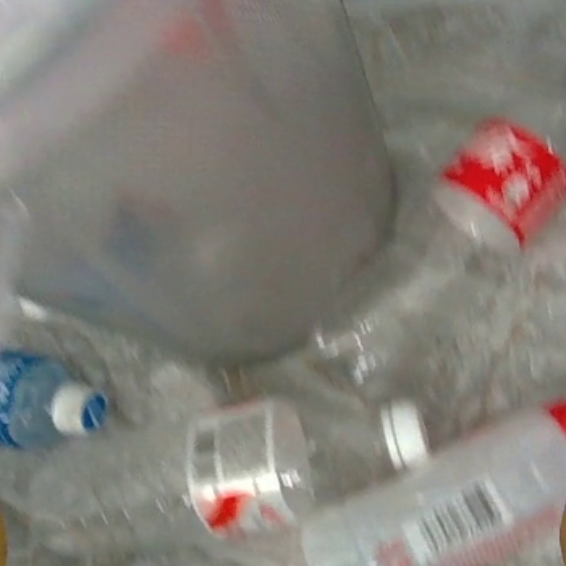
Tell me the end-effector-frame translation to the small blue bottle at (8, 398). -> You'd move 17.0 centimetres left, 16.7 centimetres down and 25.9 centimetres forward.
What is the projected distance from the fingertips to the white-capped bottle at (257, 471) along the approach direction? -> Approx. 17.3 centimetres.
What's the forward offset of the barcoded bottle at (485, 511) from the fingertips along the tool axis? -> Looks like 13.4 centimetres.
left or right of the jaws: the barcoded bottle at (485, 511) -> From what I can see, right.
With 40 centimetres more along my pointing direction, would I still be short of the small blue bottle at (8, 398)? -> no
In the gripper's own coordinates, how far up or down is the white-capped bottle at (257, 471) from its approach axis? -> Shift 14.9 centimetres down.
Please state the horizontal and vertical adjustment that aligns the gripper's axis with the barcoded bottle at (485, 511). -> To center the barcoded bottle at (485, 511) on the tool axis, the gripper moves 9.0 centimetres right and 13.7 centimetres down.
